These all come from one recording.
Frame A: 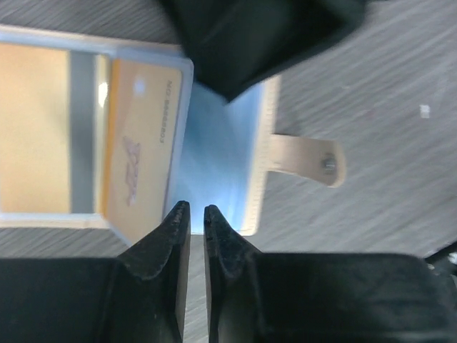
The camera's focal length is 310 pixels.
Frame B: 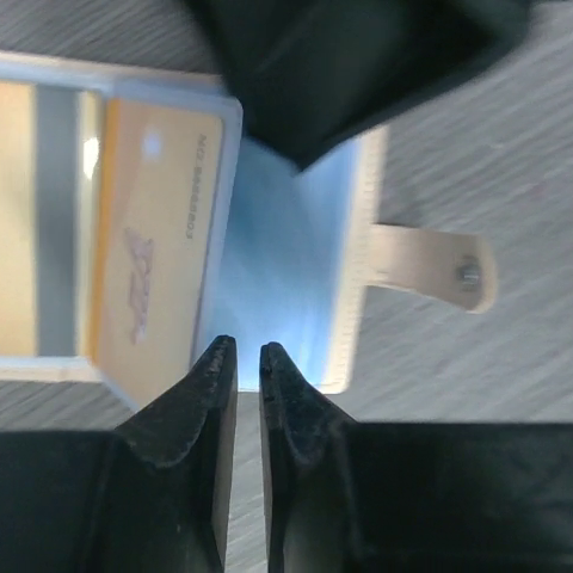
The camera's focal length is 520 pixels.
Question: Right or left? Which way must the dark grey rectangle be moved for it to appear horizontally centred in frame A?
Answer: right

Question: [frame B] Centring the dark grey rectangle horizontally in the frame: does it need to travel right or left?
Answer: right

